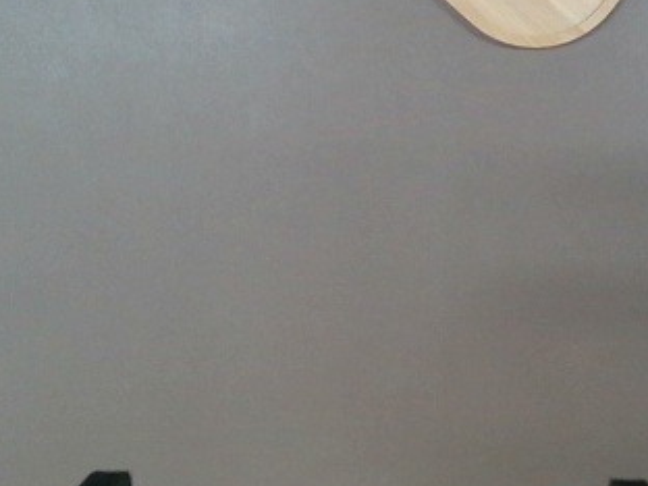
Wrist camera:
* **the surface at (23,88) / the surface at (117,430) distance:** 0.27 m.
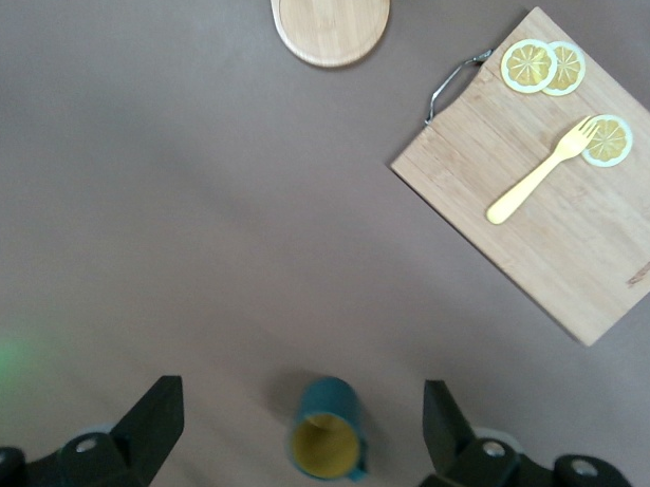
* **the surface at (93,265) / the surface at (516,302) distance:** 0.55 m.
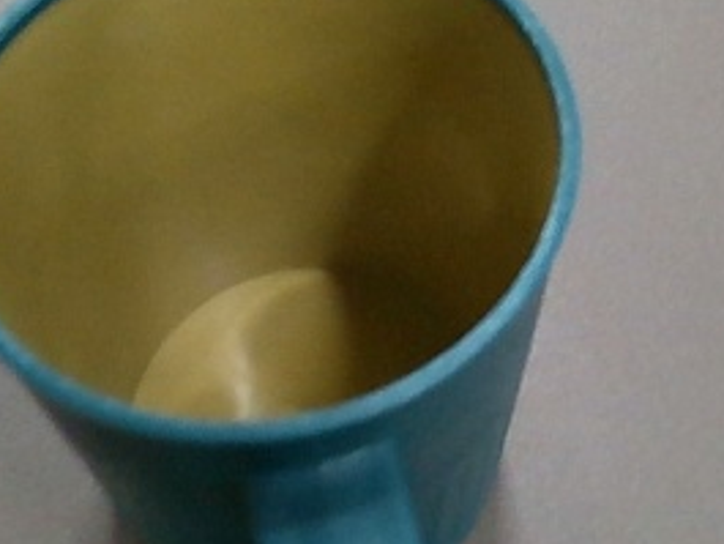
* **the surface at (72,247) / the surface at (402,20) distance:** 0.06 m.
